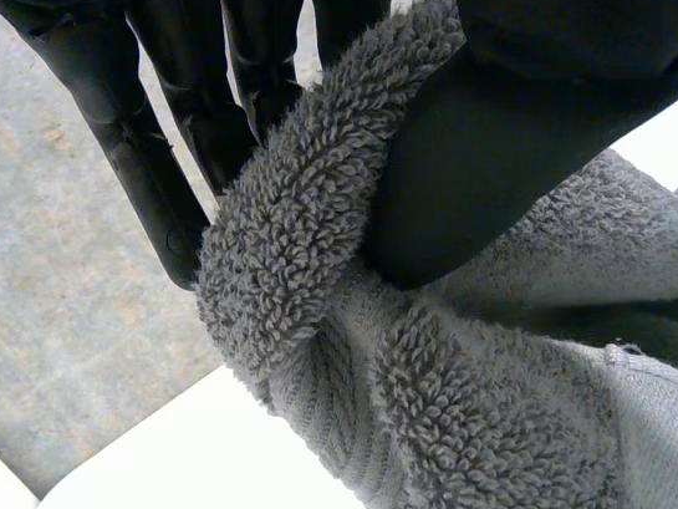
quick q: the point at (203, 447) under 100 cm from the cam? Yes.
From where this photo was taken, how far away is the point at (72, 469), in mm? About 707 mm.
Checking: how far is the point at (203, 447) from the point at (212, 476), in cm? About 7.3 cm.
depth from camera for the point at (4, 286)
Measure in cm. About 66.4 cm.
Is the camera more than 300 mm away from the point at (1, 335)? Yes.
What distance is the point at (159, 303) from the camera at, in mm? About 733 mm.
